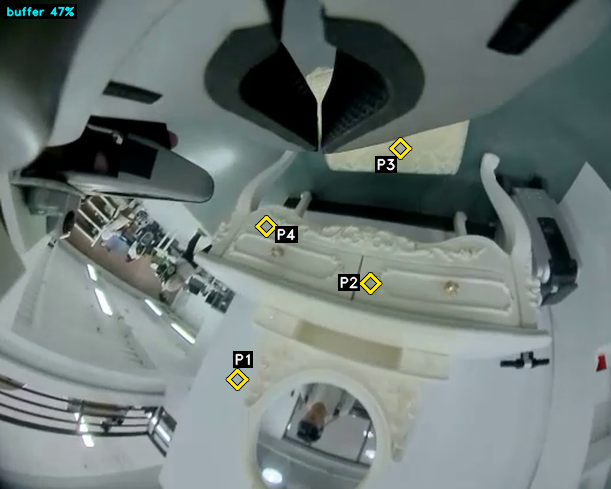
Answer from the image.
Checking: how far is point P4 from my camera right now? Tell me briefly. 47.5 cm, roughly.
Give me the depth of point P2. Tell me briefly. Maybe 33.9 cm.
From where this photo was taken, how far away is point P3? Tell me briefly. Somewhere near 34.4 cm.
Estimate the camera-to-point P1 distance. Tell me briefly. Estimated at 61.1 cm.
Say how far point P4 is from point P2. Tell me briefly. roughly 30.3 cm
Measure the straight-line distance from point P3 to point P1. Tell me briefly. 95.9 cm or so.
